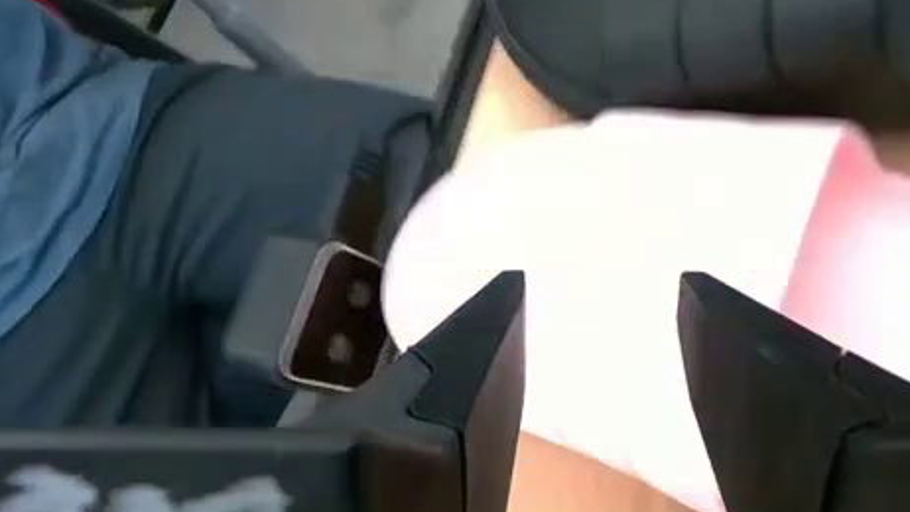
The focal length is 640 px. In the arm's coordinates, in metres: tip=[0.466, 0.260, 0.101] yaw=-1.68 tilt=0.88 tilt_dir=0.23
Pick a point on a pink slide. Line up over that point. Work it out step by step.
Pink slide: pixel (694, 245)
Going straight down, the gripper lands at: (673, 360)
Offset right in the image: about 0.010 m
Offset up in the image: about 0.024 m
Image right, in the arm's axes = (cos(yaw), sin(yaw)) = (cos(-1.68), sin(-1.68)) = (-0.109, -0.994)
Image up, in the arm's axes = (-sin(yaw), cos(yaw)) = (0.994, -0.109)
Move = offset right * image right + offset up * image up = 0.010 * (-0.109, -0.994) + 0.024 * (0.994, -0.109) = (0.023, -0.013) m
Target = tip + move = (0.466, 0.260) + (0.023, -0.013) = (0.489, 0.247) m
Distance to move = sqrt(0.023^2 + (-0.013)^2) = 0.026 m
Lined up already (within 0.02 m)? 0.026 >= 0.02, so no
